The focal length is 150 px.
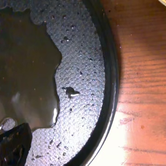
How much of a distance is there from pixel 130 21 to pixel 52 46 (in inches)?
3.81

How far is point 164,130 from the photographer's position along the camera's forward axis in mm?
174

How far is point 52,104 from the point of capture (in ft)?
0.660

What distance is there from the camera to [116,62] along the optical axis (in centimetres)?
16.9

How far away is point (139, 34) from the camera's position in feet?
0.538

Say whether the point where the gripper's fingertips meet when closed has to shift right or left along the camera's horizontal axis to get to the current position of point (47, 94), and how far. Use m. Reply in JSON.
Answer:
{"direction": "left", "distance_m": 0.057}

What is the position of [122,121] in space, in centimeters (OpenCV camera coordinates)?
(5.1, 4.9, 18.4)

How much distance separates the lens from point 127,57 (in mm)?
170

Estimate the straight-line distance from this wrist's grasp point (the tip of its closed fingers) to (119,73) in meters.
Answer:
0.099

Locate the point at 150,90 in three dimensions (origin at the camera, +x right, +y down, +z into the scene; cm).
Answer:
(8.2, 0.9, 17.0)

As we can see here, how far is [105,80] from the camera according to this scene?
17.8cm

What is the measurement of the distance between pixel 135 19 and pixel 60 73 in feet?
0.360

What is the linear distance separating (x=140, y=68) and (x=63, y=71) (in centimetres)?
9.4

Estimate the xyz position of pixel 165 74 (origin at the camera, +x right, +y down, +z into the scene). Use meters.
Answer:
(0.096, -0.011, 0.163)

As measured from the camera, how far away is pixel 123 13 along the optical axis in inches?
6.50

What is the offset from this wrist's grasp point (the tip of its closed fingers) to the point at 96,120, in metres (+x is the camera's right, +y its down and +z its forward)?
(0.004, 0.013, 0.094)

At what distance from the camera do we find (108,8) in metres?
0.168

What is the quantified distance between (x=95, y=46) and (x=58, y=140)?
5.23 inches

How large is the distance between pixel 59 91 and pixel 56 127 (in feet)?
0.164

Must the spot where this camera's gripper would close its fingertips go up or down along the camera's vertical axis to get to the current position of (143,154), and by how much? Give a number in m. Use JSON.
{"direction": "down", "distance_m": 0.058}

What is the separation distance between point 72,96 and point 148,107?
95 millimetres

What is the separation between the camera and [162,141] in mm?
177
